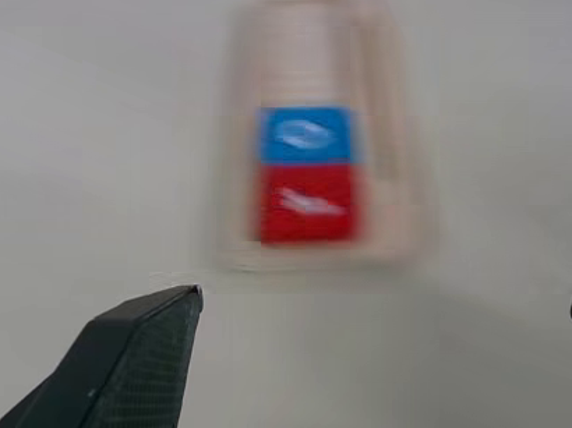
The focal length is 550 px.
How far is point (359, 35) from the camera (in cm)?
26.9
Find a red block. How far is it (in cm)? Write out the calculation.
Pixel: (309, 205)
Opposite edges: (261, 205), (356, 203)
Size in pixels = sqrt((356 - 261)^2 + (205 - 203)^2) = 95 px
Real size: about 3.4 cm
Depth = focal length * real size / size in pixels = 550 * 3.4 / 95 = 19.7 cm
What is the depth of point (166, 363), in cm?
8.2
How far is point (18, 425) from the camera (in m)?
0.059
